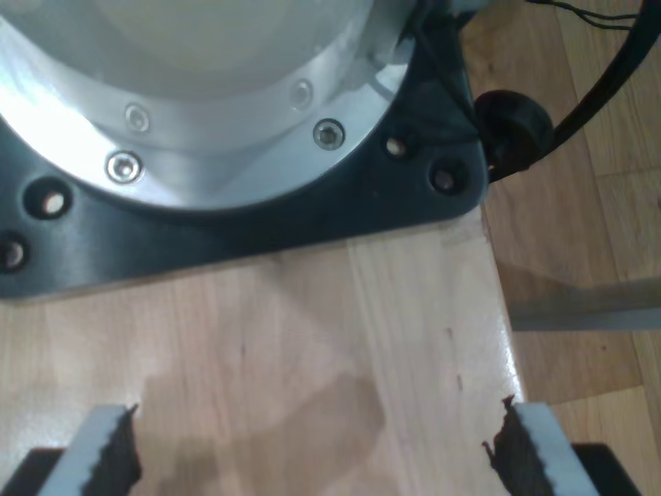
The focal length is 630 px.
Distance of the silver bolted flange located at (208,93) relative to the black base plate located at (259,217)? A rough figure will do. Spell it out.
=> Five centimetres.
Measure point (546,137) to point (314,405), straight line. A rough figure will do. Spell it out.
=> Ten centimetres.
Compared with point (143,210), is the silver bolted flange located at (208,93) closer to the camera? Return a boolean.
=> True
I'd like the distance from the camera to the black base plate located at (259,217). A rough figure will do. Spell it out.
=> Seventeen centimetres.
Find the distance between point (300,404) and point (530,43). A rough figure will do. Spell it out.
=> Ninety-eight centimetres.
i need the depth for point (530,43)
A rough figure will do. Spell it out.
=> One hundred one centimetres.
